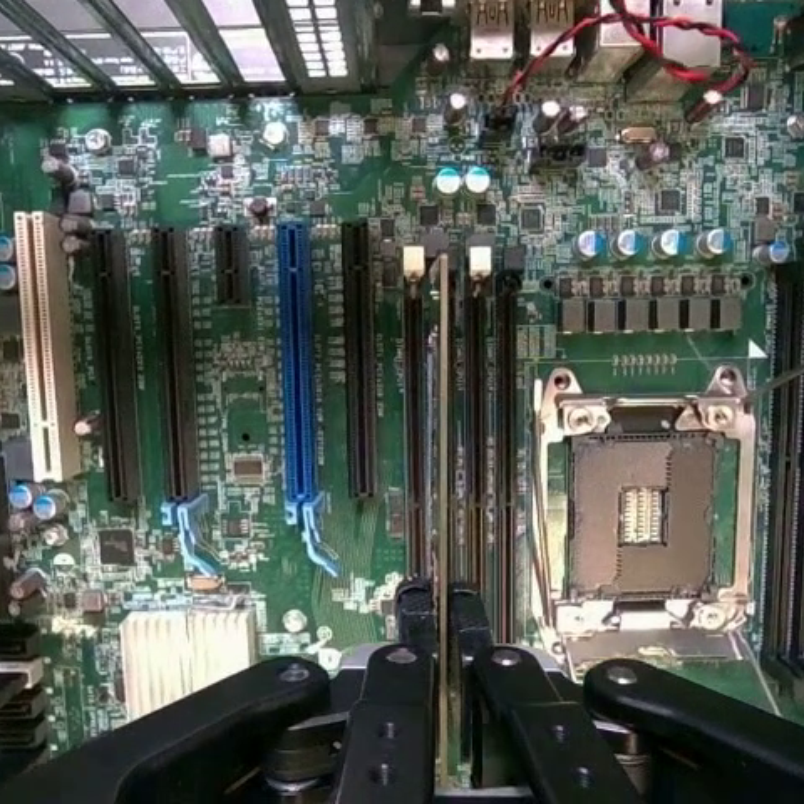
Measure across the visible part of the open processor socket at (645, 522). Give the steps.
Real size ≈ 8.2 cm
Opposite edges: (645, 397), (645, 633)
Size in pixels = 633 - 397 = 236 px
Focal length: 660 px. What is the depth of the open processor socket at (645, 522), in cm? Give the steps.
Depth = focal length * real size / size in pixels = 660 * 8.2 / 236 = 22.9 cm
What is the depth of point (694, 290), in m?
0.218
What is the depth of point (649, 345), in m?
0.221
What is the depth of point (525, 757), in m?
0.079
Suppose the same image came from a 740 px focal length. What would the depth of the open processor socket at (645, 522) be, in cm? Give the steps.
Depth = focal length * real size / size in pixels = 740 * 8.2 / 236 = 25.7 cm
